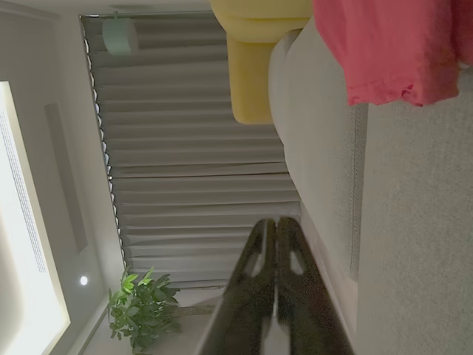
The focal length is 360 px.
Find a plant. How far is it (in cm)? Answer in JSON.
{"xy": [143, 305], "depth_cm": 333.0}
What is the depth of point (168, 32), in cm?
329.1
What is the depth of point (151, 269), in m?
4.177
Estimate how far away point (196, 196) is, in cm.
387.7
